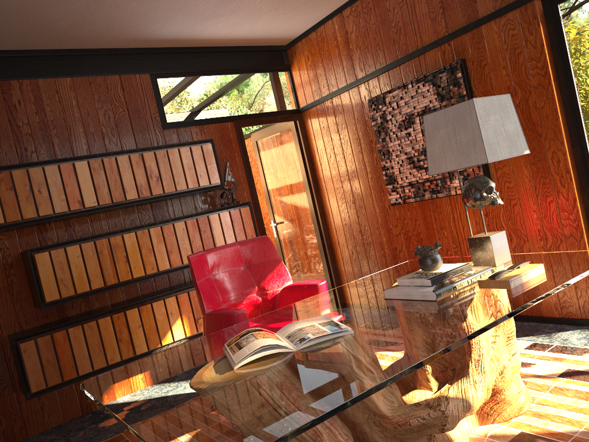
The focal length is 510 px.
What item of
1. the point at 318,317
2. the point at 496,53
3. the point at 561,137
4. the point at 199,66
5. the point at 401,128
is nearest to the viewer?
the point at 318,317

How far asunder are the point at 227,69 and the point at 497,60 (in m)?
2.28

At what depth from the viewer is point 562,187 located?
3006mm

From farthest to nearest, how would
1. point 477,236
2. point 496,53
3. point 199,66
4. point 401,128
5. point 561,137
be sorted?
point 199,66
point 401,128
point 496,53
point 561,137
point 477,236

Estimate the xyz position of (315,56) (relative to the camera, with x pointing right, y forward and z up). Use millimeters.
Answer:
(187, 4538, 1466)

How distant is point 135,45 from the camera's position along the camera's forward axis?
156 inches

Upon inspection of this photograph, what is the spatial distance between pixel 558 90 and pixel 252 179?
8.12 ft

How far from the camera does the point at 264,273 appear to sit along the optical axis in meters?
3.14

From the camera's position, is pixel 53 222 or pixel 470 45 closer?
pixel 470 45

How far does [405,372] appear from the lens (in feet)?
4.29

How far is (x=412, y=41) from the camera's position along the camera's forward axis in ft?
12.0

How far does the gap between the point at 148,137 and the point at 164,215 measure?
62 centimetres

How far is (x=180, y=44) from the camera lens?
164 inches

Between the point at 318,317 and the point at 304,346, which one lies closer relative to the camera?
the point at 304,346

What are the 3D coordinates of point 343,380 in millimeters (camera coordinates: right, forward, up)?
(127, 1332, -415)

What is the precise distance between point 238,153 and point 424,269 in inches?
105

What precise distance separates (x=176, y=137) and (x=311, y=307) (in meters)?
2.36

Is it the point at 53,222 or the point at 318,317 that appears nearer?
the point at 318,317

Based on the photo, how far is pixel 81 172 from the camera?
134 inches

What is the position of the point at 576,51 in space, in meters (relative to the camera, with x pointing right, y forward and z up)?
(1.58, 2.87, 0.95)

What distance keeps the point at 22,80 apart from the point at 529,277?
136 inches

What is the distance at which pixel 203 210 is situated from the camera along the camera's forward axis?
4.22 metres

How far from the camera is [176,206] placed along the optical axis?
4.09m
